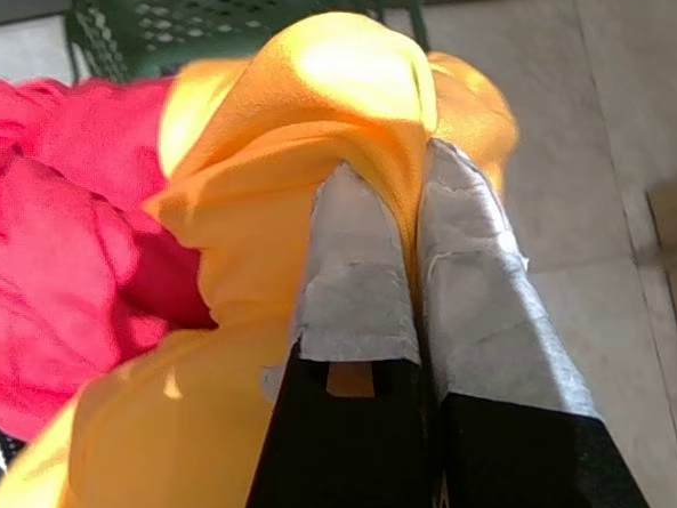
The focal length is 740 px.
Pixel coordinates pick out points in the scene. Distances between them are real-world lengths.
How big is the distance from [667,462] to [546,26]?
2.013 feet

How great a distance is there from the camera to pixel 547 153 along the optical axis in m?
1.01

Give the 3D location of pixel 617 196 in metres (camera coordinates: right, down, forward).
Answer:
(0.387, -0.080, 1.016)

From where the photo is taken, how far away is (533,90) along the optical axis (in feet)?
3.33

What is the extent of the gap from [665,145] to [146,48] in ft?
2.38

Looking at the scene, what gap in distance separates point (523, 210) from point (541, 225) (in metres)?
0.03

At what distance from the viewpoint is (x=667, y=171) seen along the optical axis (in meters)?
1.03

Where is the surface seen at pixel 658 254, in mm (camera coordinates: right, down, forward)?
(440, -1, 1012)

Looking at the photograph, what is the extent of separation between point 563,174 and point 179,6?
21.73 inches

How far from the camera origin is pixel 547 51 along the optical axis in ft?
3.37

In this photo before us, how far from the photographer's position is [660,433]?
3.230 ft

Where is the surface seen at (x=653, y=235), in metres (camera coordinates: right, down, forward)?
(0.437, -0.027, 1.018)

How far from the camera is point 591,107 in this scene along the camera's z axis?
1.03 metres

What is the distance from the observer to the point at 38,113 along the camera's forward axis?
0.26 meters

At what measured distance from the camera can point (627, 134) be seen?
1.03 m

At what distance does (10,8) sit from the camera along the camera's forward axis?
861 mm
